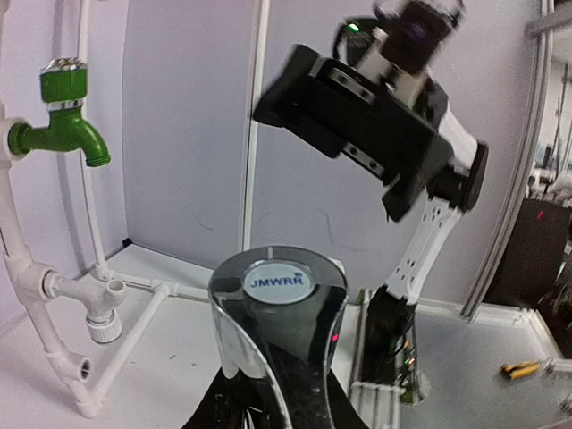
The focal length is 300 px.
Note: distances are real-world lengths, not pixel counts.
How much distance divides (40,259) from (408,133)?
0.813 m

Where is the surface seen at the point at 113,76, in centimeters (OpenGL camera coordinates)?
(-46.8, 37.7, -72.5)

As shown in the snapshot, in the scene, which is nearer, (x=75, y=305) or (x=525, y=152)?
(x=525, y=152)

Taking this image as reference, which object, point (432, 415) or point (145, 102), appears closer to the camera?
point (432, 415)

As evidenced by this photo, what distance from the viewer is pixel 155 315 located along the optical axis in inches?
24.42

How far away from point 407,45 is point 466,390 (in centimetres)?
63.0

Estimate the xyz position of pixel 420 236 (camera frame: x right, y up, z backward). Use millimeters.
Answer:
(247, -48, -490)

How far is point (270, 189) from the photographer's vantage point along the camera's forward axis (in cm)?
73.6

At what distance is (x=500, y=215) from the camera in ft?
1.929

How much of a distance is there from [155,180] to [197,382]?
22.36 inches

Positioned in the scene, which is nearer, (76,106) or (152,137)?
(76,106)

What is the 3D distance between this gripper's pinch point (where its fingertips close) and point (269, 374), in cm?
5.2

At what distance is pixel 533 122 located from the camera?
1.555ft

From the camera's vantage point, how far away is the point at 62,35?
512 millimetres

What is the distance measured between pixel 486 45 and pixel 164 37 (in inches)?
30.49

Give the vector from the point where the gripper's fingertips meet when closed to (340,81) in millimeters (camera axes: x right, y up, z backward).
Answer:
(45, 145, -114)

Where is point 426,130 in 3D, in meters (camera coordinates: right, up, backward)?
(0.103, 0.054, -0.189)

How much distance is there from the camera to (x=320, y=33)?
1.887ft

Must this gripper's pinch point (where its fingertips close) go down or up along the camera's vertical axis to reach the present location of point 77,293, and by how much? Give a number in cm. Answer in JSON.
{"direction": "down", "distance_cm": 3.0}

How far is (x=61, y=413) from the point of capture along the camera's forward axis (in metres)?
0.340

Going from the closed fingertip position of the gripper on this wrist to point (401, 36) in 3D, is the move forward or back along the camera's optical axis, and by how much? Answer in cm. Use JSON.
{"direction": "forward", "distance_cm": 7.3}

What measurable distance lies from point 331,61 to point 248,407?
217mm

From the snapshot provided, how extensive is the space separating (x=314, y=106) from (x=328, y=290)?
19.4 centimetres

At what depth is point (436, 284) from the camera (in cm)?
69.5

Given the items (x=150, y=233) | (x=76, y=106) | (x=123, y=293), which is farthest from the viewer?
(x=150, y=233)

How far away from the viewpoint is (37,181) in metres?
0.561

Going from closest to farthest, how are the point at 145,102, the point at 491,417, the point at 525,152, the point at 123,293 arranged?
the point at 123,293
the point at 491,417
the point at 525,152
the point at 145,102
